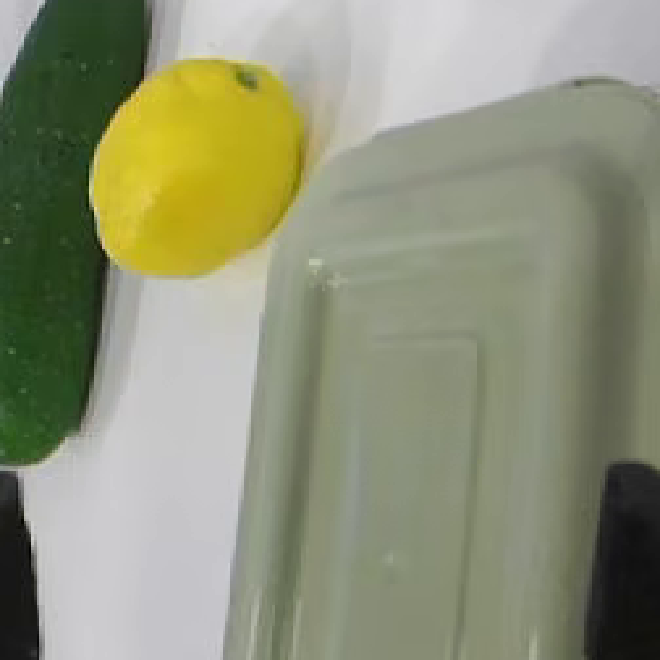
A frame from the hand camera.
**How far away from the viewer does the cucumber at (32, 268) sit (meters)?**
0.394

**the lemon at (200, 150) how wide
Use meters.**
0.053

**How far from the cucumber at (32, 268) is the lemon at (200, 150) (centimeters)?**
10.7

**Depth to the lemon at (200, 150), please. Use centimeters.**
30.9

